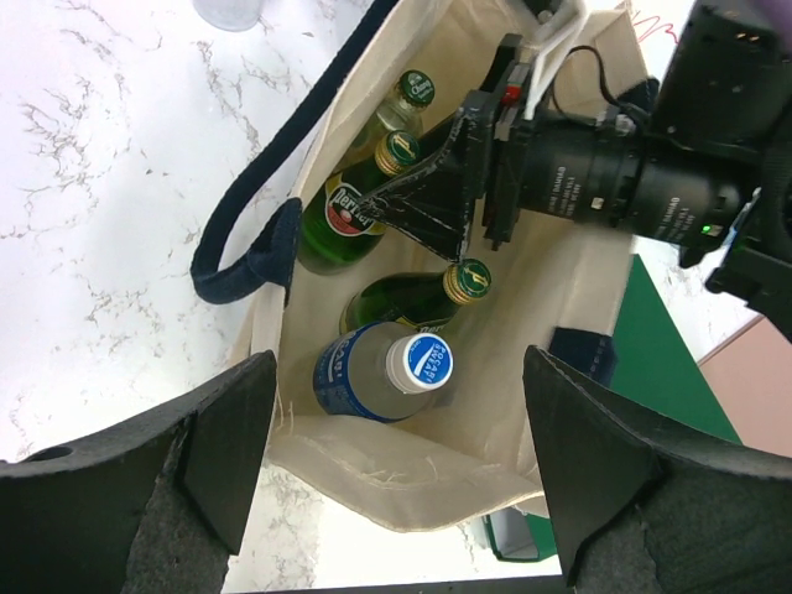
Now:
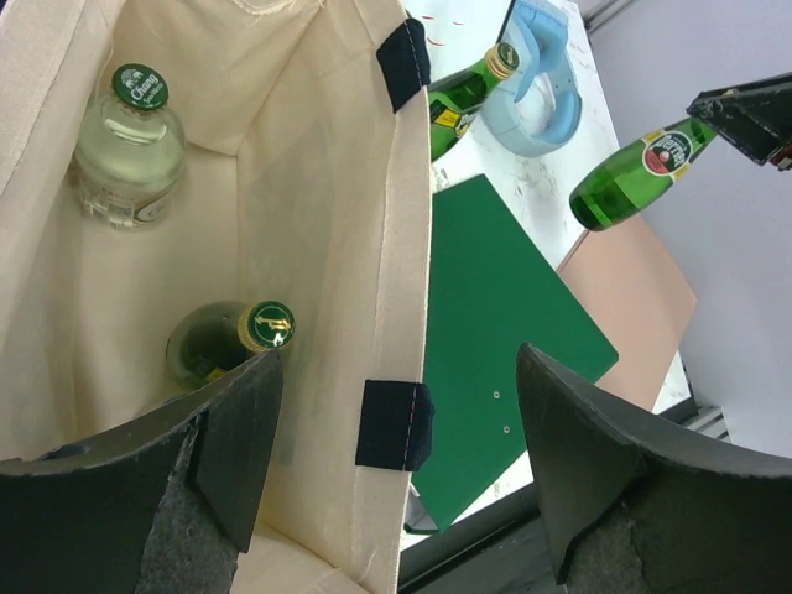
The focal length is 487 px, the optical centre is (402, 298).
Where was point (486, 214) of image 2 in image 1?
[635, 289]
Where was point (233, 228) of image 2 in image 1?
hidden
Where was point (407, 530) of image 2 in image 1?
[497, 554]
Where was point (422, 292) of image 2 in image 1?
[619, 269]
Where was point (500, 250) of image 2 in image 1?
[643, 324]
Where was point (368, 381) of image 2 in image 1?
[558, 328]
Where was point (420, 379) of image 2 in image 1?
[608, 333]
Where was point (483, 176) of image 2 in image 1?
[638, 256]
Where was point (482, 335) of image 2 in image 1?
hidden
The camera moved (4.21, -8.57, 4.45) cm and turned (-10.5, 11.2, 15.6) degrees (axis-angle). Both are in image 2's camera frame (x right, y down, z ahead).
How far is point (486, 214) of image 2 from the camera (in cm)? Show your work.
Match in image 1: (635, 289)
Lens distortion: small
Corrected for the turn = (635, 289) rotated by (10.5, -11.2, -15.6) degrees = (511, 155)
Shift in y = 155 - 214 = -59 px
Pixels from centre = 155 - 298 = -143 px
Depth = (focal length * move down - pixels from centre * move ahead) / shift = (487 * (-8.57) - (-143) * 4.45) / (-59) = (-4173.59 - (-636.35)) / (-59) = -3537.24 / (-59) = 60.0 cm
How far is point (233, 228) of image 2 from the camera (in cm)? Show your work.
Match in image 1: hidden, so can't triangulate
Estimated depth ≈ 44.0 cm
